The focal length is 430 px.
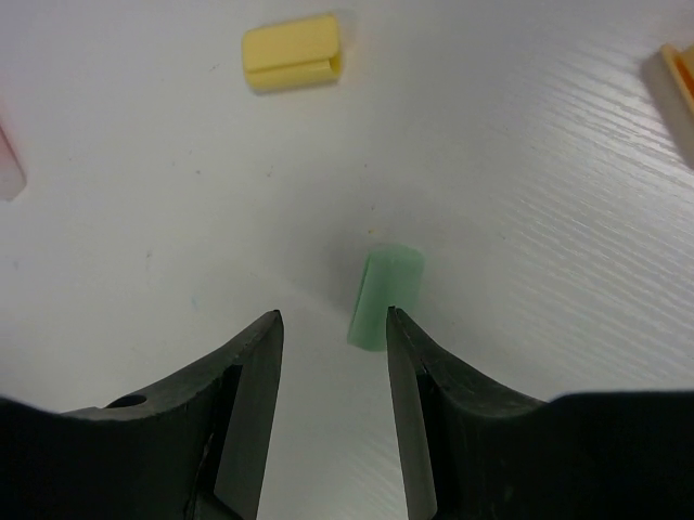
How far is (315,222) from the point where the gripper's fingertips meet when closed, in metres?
0.05

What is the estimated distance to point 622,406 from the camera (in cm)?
3.3

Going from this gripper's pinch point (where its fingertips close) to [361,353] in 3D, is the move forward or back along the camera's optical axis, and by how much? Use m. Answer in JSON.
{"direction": "forward", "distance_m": 0.036}

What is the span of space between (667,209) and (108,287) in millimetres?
255

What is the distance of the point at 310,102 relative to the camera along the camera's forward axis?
6.96 inches

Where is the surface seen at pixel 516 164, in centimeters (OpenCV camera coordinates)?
(6.0, -3.6, 15.3)

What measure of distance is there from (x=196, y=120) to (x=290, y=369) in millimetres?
123

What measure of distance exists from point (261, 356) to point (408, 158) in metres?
0.10

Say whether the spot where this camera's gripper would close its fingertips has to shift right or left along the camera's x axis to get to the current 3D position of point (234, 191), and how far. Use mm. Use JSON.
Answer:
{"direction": "left", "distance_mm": 47}

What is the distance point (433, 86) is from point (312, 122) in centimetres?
5.1

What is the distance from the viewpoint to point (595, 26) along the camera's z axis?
0.457 ft

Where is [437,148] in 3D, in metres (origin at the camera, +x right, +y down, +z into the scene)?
(0.033, -0.043, 0.162)

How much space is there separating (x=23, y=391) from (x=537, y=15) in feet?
1.13

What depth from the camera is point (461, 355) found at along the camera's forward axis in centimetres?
17.0

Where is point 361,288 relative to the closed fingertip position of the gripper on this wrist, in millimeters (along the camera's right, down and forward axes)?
(10, -8, 31)

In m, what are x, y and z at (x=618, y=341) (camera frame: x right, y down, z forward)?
(0.095, 0.028, 0.150)

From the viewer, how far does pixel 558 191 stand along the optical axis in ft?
0.49

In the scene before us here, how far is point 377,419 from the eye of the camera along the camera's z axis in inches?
7.36

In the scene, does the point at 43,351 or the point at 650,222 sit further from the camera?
the point at 43,351

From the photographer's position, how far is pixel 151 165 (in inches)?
8.25

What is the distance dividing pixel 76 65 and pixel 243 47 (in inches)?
4.40

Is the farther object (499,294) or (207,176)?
(207,176)

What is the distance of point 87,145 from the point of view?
22.2 cm

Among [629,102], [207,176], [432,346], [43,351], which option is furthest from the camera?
[43,351]

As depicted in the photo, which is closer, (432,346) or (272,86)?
(432,346)

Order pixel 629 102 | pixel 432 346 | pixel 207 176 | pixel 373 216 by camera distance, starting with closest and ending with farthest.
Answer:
pixel 432 346 → pixel 629 102 → pixel 373 216 → pixel 207 176

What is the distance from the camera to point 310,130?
0.586 ft
